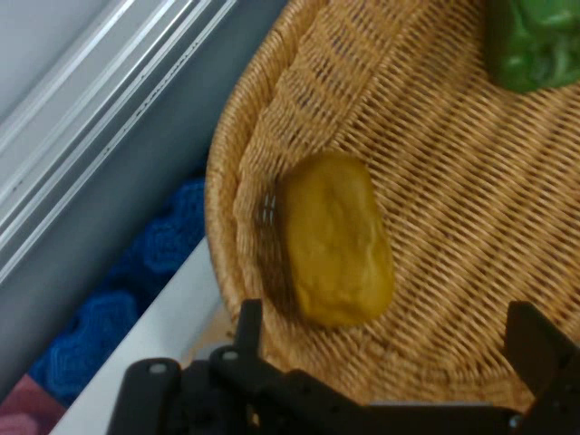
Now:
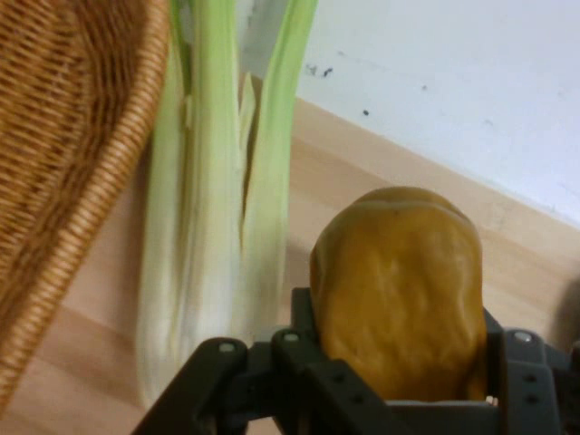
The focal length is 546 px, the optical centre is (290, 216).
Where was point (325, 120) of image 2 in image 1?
out of view
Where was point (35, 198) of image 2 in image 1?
out of view
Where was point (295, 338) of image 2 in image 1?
on the gripper
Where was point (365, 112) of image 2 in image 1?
out of view
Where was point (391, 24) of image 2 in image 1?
out of view
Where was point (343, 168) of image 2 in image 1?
out of view
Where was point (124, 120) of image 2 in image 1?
out of view
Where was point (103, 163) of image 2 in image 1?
out of view
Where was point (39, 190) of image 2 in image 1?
out of view
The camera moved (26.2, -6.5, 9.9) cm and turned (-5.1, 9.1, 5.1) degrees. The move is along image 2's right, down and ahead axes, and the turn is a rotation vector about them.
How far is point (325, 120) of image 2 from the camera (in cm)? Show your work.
Same point in image 1: out of view, so can't triangulate
Depth by eye ≈ 27.5 cm
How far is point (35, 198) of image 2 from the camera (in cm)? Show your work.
Same point in image 1: out of view, so can't triangulate
Depth by eye ≈ 24.8 cm
